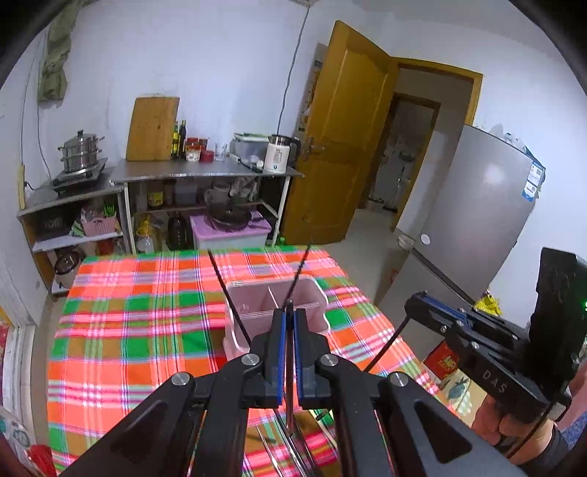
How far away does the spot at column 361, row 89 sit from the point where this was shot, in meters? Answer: About 1.354 m.
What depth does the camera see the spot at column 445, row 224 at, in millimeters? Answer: About 954 mm.
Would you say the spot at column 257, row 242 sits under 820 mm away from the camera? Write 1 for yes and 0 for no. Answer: 0
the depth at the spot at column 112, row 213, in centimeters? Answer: About 93.6 cm.
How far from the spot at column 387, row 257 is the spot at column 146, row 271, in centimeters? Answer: About 237.8 cm.
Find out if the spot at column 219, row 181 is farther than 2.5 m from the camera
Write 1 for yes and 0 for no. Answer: 0
